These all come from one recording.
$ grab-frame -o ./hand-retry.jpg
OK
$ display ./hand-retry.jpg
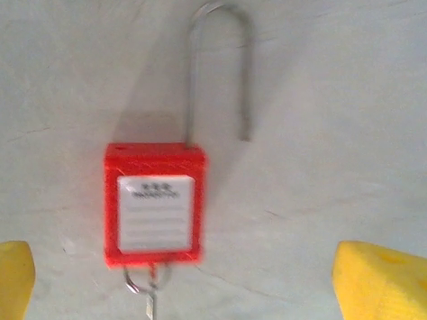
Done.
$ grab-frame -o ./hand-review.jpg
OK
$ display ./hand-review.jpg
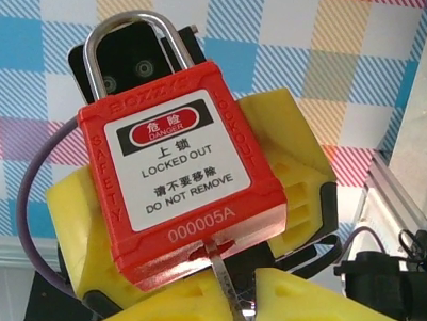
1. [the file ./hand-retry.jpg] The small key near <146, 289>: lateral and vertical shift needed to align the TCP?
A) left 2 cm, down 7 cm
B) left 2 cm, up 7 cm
A
